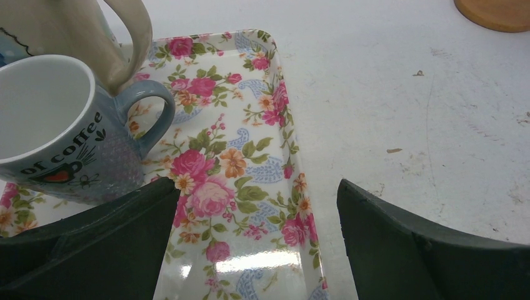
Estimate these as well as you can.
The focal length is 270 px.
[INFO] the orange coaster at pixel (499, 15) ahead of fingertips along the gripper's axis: 21.1 centimeters
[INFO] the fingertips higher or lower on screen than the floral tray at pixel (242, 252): higher
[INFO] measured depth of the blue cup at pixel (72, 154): 13.0 centimeters
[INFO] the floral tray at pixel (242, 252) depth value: 18.0 centimeters
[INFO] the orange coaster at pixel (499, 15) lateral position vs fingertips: right by 25.0 centimeters
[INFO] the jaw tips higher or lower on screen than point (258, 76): lower
